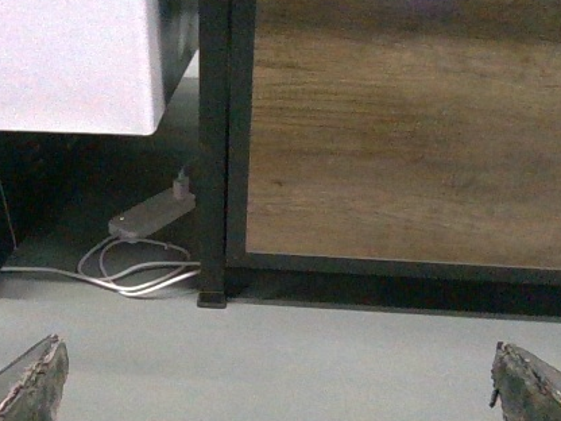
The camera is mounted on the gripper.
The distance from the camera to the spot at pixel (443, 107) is 30 inches.
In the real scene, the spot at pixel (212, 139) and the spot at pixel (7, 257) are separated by 18 inches, point to point.
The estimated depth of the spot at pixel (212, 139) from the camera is 30 inches.
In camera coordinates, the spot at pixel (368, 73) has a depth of 28 inches.
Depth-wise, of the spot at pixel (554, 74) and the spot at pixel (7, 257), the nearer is the spot at pixel (554, 74).
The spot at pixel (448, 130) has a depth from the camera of 30 inches.
